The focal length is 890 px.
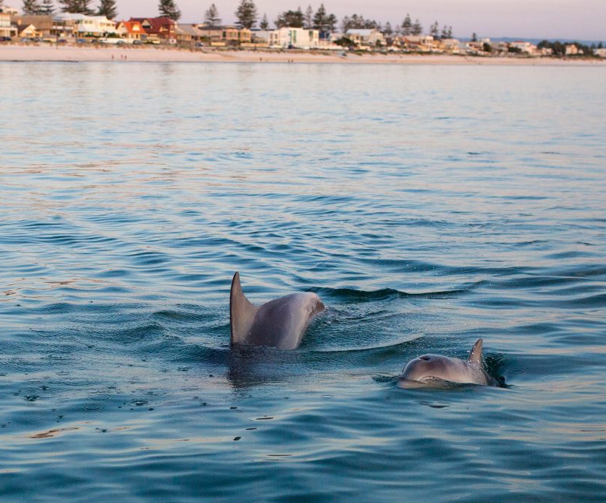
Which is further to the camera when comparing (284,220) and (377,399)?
(284,220)

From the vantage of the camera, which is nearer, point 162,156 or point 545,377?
point 545,377

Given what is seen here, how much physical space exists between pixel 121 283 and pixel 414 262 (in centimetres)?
491

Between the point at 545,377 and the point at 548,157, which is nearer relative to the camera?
the point at 545,377

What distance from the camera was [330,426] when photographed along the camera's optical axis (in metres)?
8.04

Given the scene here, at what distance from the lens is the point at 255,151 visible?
31.4 m

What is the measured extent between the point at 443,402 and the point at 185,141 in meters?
26.6

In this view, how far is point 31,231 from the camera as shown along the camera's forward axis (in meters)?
17.4

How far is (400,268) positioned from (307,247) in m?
2.31

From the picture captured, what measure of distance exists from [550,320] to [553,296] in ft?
3.97

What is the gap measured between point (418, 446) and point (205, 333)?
13.5ft

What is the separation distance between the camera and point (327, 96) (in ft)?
222

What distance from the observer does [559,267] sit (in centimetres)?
1451

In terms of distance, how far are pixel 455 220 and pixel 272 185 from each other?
6686 millimetres

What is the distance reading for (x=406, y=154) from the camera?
3071 centimetres

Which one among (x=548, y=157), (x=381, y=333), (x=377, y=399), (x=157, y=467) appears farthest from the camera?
(x=548, y=157)

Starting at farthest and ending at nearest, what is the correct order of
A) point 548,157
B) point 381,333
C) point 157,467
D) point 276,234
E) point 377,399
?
point 548,157, point 276,234, point 381,333, point 377,399, point 157,467

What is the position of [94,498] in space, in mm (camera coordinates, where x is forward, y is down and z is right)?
(6608, 1817, -1532)

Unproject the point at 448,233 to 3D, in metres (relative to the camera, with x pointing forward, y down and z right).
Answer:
(17.29, -0.35, 2.83)

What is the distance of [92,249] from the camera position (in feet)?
52.3

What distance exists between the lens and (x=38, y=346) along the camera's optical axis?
34.3ft

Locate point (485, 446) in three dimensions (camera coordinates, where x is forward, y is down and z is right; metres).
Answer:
(7.62, 1.67, 1.56)

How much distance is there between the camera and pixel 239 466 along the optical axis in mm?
7179
